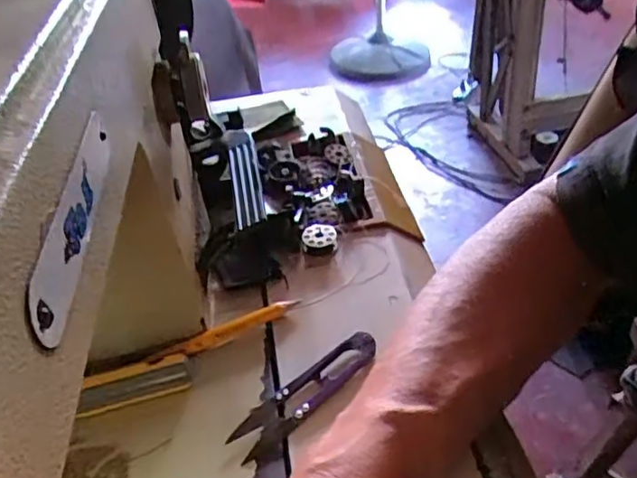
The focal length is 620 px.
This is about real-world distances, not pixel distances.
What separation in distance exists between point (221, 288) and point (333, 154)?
177mm

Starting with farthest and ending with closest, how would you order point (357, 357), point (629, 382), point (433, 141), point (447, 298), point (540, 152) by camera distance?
point (433, 141) → point (540, 152) → point (629, 382) → point (357, 357) → point (447, 298)

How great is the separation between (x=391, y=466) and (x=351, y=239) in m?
0.22

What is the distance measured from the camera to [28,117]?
0.17 meters

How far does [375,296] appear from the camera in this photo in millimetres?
413

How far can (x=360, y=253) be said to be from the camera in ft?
1.45

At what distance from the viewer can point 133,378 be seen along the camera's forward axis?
0.35 m

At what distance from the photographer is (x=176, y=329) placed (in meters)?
0.38

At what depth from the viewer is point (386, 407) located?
0.28 meters

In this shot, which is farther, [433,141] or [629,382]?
[433,141]

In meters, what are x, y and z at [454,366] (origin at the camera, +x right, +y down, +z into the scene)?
(0.064, 0.060, 0.292)

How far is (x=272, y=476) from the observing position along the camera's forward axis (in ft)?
1.02

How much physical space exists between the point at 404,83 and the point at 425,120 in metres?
0.37

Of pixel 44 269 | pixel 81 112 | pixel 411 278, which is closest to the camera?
pixel 44 269

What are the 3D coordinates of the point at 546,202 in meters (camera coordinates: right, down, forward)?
(0.130, -0.021, 0.353)

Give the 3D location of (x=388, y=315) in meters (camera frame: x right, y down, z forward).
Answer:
(0.046, 0.050, 0.401)

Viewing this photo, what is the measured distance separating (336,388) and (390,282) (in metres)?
0.10

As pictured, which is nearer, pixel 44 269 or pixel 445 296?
pixel 44 269

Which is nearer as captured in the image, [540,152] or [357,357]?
[357,357]

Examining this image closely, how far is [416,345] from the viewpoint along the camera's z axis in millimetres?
305

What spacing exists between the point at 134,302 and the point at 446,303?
6.89 inches

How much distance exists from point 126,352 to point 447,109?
2220 mm

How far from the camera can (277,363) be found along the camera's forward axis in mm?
376
